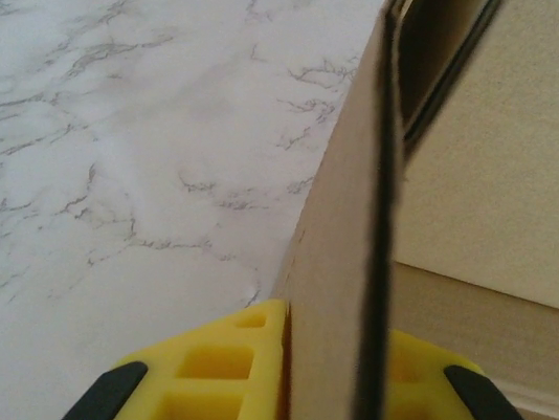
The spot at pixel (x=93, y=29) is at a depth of twenty-four centimetres.
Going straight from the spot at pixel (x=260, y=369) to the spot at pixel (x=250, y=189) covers fifteen centimetres.
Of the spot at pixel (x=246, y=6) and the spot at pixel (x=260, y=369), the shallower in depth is the spot at pixel (x=260, y=369).
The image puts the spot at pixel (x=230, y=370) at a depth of seven centimetres.
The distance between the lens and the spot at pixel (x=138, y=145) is twenty-one centimetres.
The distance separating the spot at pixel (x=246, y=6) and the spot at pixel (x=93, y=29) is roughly ten centimetres.
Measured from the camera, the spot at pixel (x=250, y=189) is twenty-one centimetres away.
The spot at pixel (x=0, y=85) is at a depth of twenty-one centimetres.
